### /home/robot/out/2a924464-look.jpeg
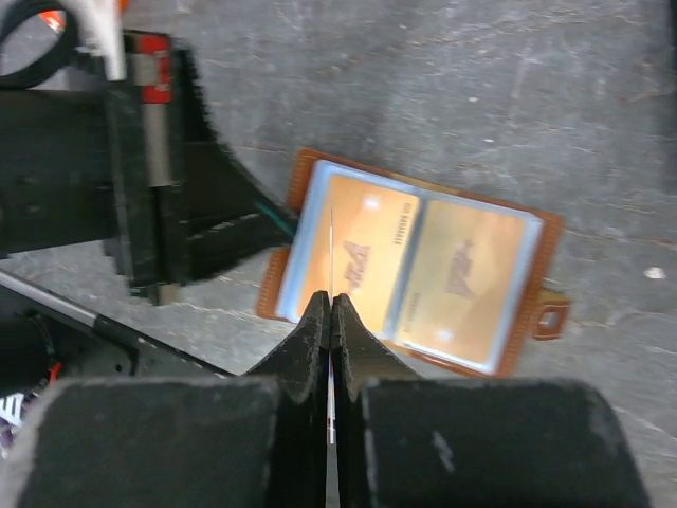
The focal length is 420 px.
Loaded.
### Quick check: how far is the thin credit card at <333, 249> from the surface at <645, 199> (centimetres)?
The straight-line distance between the thin credit card at <333, 249> and the surface at <645, 199> is 17.1 cm.

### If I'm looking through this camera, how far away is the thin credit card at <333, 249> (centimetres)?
From the lens, the thin credit card at <333, 249> is about 24.9 cm away.

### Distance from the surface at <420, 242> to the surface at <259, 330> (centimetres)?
Going straight from the surface at <259, 330> to the surface at <420, 242> covers 12.8 cm.

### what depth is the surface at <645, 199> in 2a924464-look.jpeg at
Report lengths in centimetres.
The surface at <645, 199> in 2a924464-look.jpeg has a depth from the camera of 21.7 cm.

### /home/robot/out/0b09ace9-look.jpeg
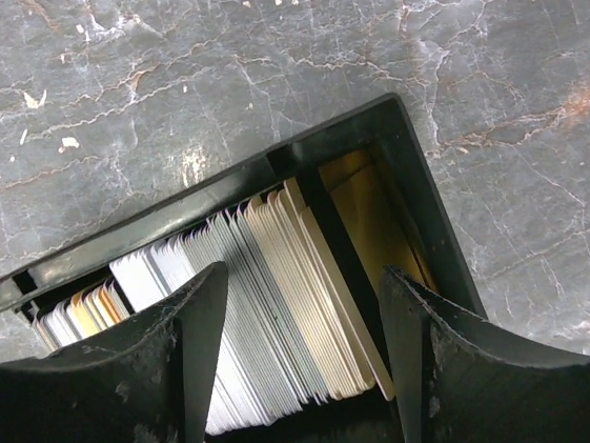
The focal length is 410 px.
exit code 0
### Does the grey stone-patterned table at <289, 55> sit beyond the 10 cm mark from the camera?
yes

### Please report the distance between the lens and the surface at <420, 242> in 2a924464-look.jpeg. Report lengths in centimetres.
The surface at <420, 242> in 2a924464-look.jpeg has a depth from the camera of 24.3 cm.

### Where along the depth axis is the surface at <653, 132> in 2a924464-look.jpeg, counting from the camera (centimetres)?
The distance from the camera to the surface at <653, 132> in 2a924464-look.jpeg is 21.5 cm.

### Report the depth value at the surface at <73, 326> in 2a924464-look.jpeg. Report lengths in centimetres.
The depth at the surface at <73, 326> in 2a924464-look.jpeg is 33.2 cm.

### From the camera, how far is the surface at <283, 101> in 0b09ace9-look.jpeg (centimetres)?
The distance between the lens and the surface at <283, 101> in 0b09ace9-look.jpeg is 18.4 cm.

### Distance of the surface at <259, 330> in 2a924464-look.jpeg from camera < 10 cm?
no

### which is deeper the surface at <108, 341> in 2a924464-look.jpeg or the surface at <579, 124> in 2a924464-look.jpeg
For the surface at <108, 341> in 2a924464-look.jpeg versus the surface at <579, 124> in 2a924464-look.jpeg, the deeper object is the surface at <108, 341> in 2a924464-look.jpeg.

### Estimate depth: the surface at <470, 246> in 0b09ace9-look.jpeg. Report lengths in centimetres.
Along the camera's viewing axis, the surface at <470, 246> in 0b09ace9-look.jpeg is 19.0 cm out.

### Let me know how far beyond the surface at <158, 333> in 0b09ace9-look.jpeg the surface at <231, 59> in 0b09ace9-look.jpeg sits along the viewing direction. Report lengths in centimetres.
Along the optical axis, the surface at <231, 59> in 0b09ace9-look.jpeg is offset behind the surface at <158, 333> in 0b09ace9-look.jpeg by 9.6 cm.

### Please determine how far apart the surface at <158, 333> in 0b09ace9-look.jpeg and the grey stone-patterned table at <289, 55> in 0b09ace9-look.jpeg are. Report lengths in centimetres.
The vector from the surface at <158, 333> in 0b09ace9-look.jpeg to the grey stone-patterned table at <289, 55> in 0b09ace9-look.jpeg has a length of 13.6 cm.

